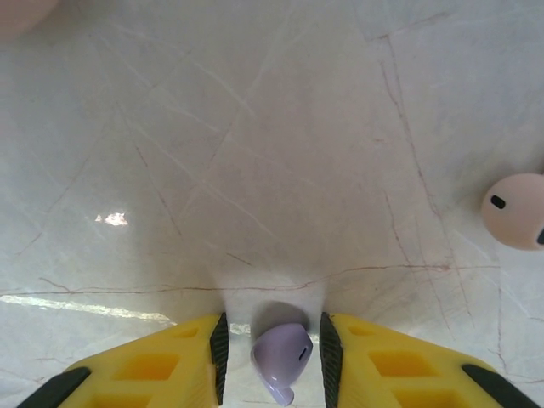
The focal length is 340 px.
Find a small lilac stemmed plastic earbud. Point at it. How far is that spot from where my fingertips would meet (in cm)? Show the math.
Where the fingertips would meet: at (273, 331), depth: about 9.3 cm
Small lilac stemmed plastic earbud: at (280, 353), depth: about 8.5 cm
Ahead = object depth - fingertip depth = 8.5 - 9.3 = -0.8 cm
Right of the fingertips: about 0.2 cm
Down from the fingertips: about 0.3 cm
Distance = sqrt(ahead^2 + right^2 + down^2) = sqrt((-0.8)^2 + 0.2^2 + 0.3^2) = 0.9 cm
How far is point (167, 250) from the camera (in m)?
0.079
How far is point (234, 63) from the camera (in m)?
0.061
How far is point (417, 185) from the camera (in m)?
0.074
